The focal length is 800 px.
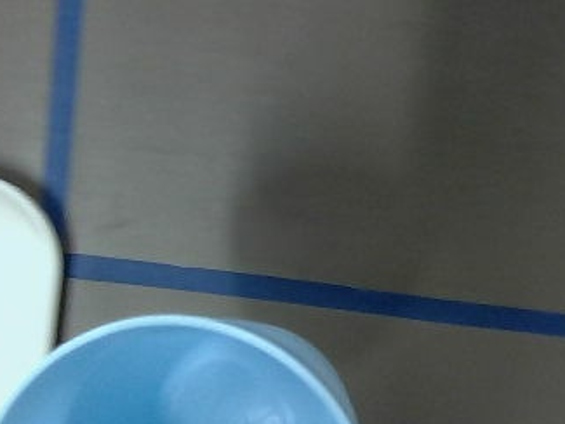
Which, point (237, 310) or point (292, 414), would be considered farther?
point (237, 310)

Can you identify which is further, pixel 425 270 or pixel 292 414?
pixel 425 270

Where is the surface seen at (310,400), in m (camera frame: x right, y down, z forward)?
(0.008, 0.051, 0.217)

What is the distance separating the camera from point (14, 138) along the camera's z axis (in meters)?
0.315

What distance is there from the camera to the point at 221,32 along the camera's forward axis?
31.1cm

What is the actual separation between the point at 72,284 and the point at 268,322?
0.261 feet

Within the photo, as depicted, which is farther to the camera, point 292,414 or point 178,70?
point 178,70

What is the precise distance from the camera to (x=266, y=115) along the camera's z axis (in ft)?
1.035

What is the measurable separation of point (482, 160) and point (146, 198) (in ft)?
0.441

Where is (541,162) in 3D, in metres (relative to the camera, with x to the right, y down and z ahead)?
(0.104, -0.020, 0.320)

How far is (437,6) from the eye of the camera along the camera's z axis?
31.0cm

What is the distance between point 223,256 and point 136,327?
145 mm

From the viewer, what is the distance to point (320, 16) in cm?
31.0

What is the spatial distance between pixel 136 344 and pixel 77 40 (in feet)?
0.508

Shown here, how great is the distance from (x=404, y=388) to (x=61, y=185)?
0.161 metres

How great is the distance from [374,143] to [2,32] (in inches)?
5.85

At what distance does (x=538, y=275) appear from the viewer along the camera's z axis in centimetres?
32.6

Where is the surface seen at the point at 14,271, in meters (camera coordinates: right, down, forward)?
(-0.104, 0.023, 0.318)

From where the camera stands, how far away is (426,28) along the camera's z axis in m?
0.311

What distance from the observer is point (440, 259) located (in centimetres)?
32.5

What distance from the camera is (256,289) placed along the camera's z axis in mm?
325
